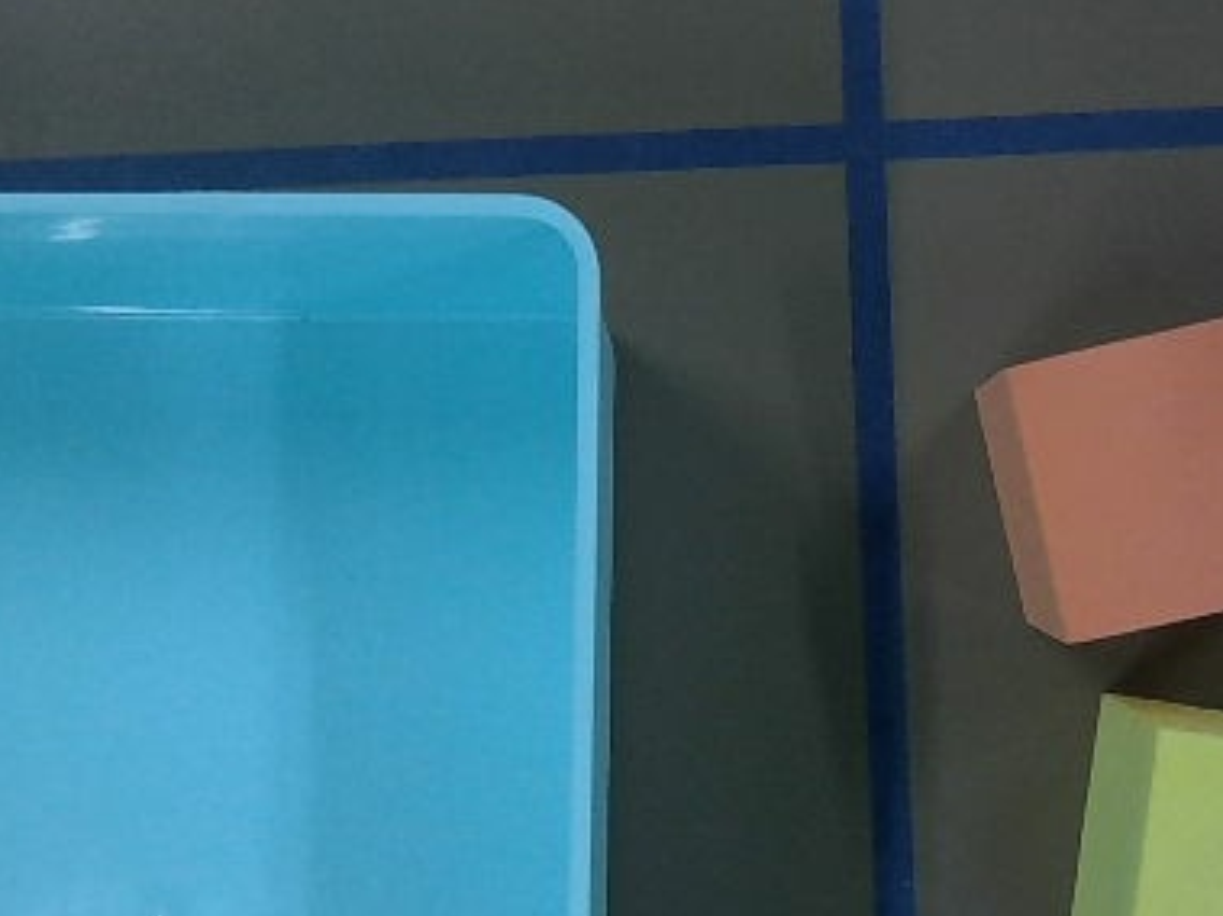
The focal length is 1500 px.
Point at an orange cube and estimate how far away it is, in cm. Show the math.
Location: (1166, 475)
Opposite edges: (1131, 338), (1195, 615)
Apparent size = sqrt((1195 - 1131)^2 + (615 - 338)^2) = 284 px
Physical size: about 6.1 cm
Depth = focal length * physical size / apparent size = 1500 * 6.1 / 284 = 32.2 cm
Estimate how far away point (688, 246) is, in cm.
38.4
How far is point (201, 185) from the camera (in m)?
0.389
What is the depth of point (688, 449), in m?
0.382
